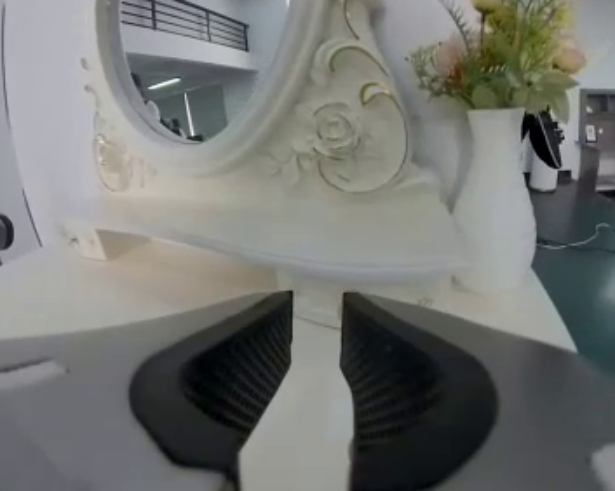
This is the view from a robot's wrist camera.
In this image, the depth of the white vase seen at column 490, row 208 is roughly 25 cm.
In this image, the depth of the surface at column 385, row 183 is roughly 32 cm.
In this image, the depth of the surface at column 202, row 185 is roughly 43 cm.
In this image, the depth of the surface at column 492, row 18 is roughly 15 cm.
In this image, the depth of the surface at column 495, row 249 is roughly 26 cm.
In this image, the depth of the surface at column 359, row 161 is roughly 32 cm.
